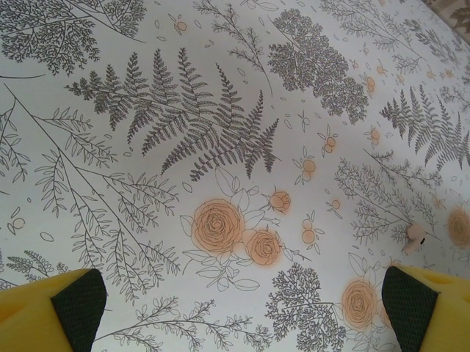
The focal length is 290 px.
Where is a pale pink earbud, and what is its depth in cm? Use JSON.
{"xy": [416, 234], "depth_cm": 28.1}
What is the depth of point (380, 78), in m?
0.314
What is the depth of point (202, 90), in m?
0.224
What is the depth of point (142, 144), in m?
0.199
